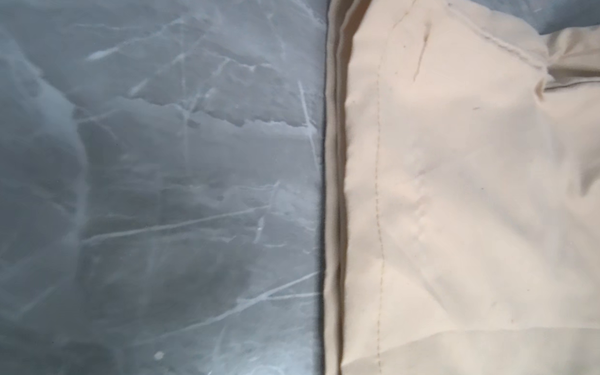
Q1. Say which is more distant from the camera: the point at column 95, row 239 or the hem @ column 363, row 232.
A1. the hem @ column 363, row 232

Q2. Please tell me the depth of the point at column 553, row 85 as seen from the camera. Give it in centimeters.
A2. 24.9 cm

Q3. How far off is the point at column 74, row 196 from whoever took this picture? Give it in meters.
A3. 0.117 m

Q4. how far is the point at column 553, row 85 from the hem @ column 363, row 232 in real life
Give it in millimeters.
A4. 207 mm

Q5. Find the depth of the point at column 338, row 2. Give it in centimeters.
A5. 18.2 cm

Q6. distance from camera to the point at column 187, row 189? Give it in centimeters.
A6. 13.4 cm

